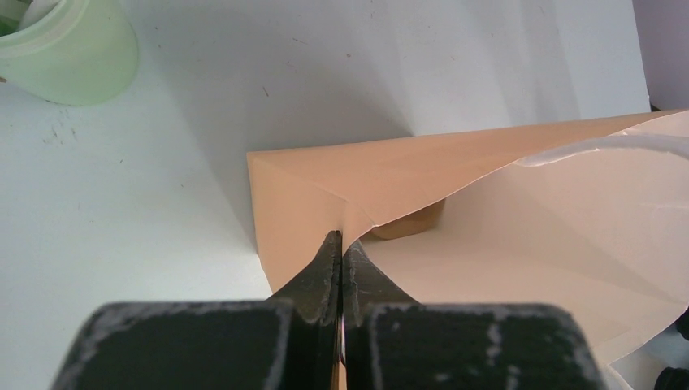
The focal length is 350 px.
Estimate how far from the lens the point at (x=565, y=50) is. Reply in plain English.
The estimated depth of the point at (x=565, y=50) from the camera is 52.1 centimeters.
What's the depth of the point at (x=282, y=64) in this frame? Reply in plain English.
The camera's distance to the point at (x=282, y=64) comes out to 37.1 centimeters.
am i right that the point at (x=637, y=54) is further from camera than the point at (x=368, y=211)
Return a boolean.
True
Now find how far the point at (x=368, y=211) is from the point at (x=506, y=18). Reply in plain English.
The straight-line distance between the point at (x=506, y=18) and the point at (x=368, y=211) is 48.1 centimeters.
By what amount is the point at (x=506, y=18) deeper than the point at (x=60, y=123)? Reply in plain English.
Behind the point at (x=60, y=123), at a greater camera distance, sits the point at (x=506, y=18), by 17.2 centimeters.
